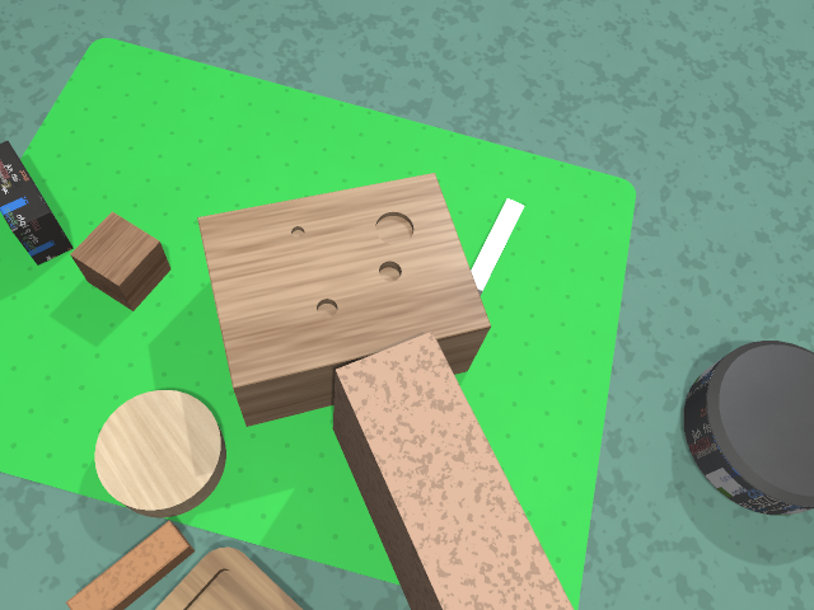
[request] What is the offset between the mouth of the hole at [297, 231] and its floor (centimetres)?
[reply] About 0.3 centimeters.
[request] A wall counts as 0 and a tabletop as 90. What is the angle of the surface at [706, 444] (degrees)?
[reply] About 0°.
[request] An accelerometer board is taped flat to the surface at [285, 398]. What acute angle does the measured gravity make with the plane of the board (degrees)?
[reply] About 0°.
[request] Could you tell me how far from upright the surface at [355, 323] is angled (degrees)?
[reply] About 90°.
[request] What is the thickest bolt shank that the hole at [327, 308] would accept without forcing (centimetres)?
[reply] About 0.9 centimeters.
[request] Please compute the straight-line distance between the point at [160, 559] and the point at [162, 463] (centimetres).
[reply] About 4.2 centimeters.
